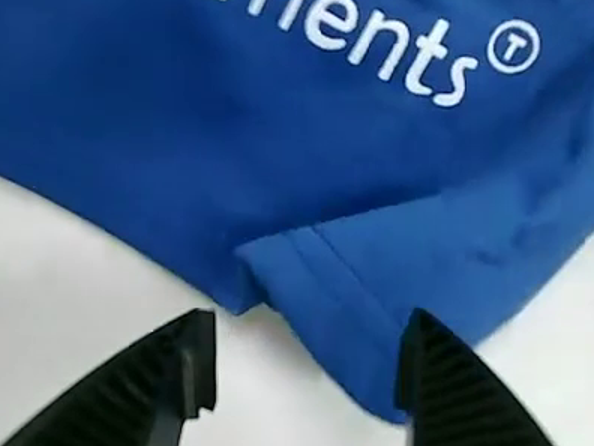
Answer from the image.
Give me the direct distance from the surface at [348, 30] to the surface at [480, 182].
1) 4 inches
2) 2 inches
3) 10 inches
2)
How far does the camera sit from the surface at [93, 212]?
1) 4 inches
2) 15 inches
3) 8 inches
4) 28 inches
3)
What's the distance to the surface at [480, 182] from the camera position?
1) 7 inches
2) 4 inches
1)
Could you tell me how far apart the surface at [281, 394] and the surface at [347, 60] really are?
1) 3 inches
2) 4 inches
2)
